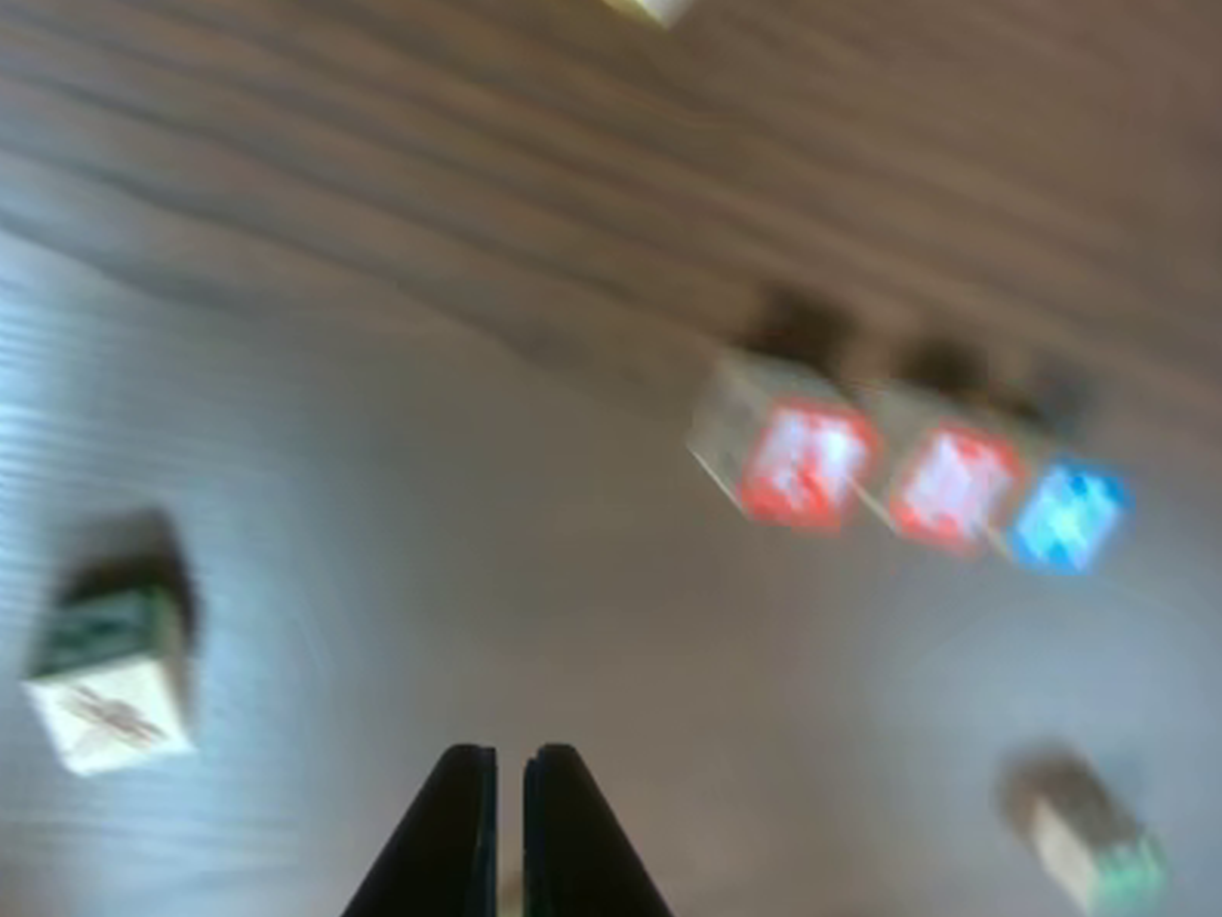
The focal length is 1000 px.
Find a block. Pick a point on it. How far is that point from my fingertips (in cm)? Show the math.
Where the fingertips would meet: pixel (493, 794), depth ~ 9.5 cm
Block: pixel (109, 656), depth ~ 23.2 cm
Forward = object depth - fingertip depth = 23.2 - 9.5 = 13.7 cm
Right of the fingertips ~ -9.1 cm
Down from the fingertips ~ 1.7 cm
Total distance = sqrt(forward**2 + right**2 + down**2) = sqrt(13.7**2 + (-9.1)**2 + 1.7**2) = 16.5 cm
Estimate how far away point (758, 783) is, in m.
0.352
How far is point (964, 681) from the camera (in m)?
0.352
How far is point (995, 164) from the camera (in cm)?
25.6
